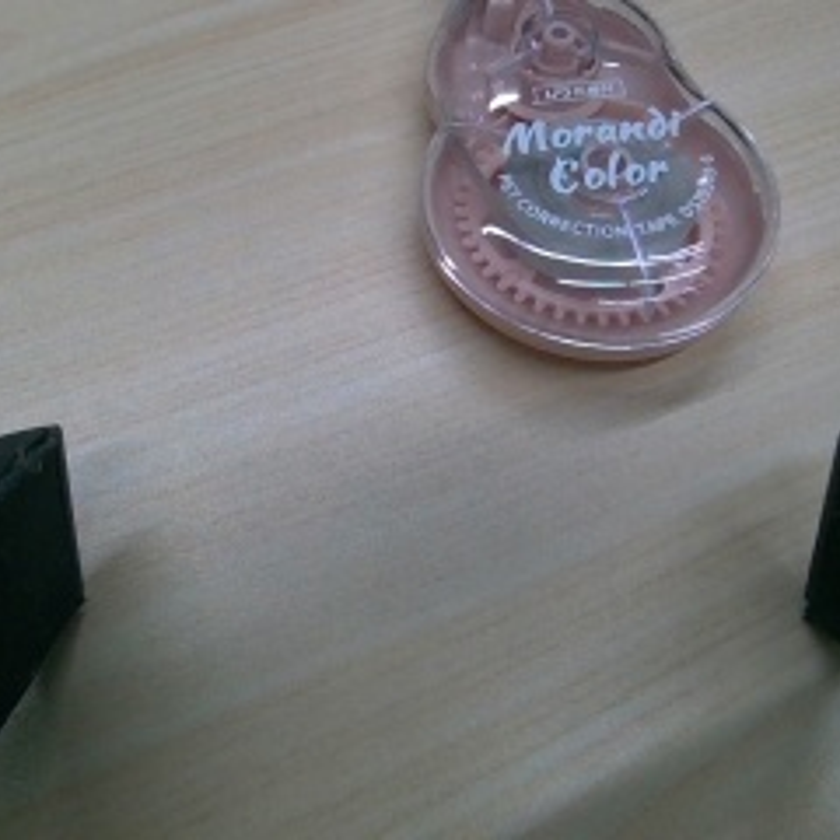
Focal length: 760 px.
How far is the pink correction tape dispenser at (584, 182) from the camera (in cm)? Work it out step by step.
Physical size ≈ 5.2 cm
Opposite edges: (425, 182), (775, 182)
Size in the image = 775 − 425 = 350 px
Distance from the camera = focal length × physical size / size in the image = 760 × 5.2 / 350 = 11.3 cm
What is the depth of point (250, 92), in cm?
13.6
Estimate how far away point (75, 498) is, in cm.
10.1
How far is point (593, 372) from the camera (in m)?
0.11
